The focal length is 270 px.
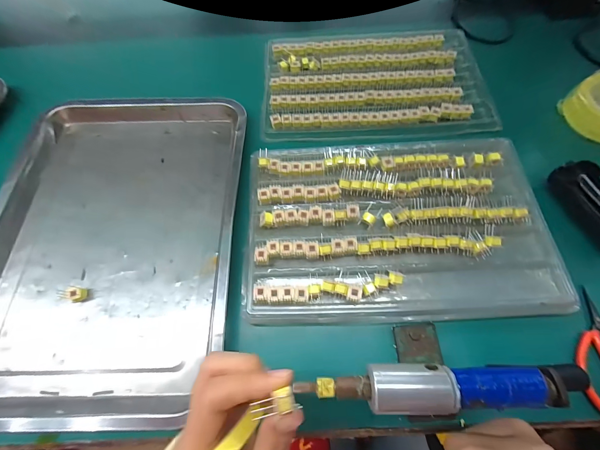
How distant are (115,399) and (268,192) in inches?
9.88

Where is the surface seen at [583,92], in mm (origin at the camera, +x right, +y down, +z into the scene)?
(377, -176, 365)

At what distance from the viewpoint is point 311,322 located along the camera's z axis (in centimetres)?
27.0

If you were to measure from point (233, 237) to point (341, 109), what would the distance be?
224 millimetres

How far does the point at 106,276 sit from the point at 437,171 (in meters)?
0.403

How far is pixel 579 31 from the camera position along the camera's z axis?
0.436 metres

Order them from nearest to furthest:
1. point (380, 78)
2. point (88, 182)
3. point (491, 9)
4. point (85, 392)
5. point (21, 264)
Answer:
point (85, 392) → point (21, 264) → point (88, 182) → point (380, 78) → point (491, 9)

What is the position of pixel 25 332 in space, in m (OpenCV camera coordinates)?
(-0.288, 0.113, 0.288)

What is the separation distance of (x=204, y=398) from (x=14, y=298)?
295 mm

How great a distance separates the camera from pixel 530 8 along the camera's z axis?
0.467 meters

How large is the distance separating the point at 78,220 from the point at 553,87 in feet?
2.189

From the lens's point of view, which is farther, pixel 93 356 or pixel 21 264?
pixel 21 264

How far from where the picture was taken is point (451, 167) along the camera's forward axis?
12.77 inches

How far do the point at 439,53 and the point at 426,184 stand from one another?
24.3cm

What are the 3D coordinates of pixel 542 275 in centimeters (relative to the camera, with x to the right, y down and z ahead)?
(25.0, 5.2, 28.3)

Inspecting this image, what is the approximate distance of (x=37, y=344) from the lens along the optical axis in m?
0.281

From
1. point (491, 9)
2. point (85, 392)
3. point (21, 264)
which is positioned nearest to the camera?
point (85, 392)

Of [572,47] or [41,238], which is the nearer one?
[41,238]

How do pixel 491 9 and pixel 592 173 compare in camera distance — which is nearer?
pixel 592 173

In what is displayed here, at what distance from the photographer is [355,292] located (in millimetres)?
268

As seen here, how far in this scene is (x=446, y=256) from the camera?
28.6cm

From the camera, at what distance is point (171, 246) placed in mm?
325

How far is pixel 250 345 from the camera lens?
28.0 centimetres
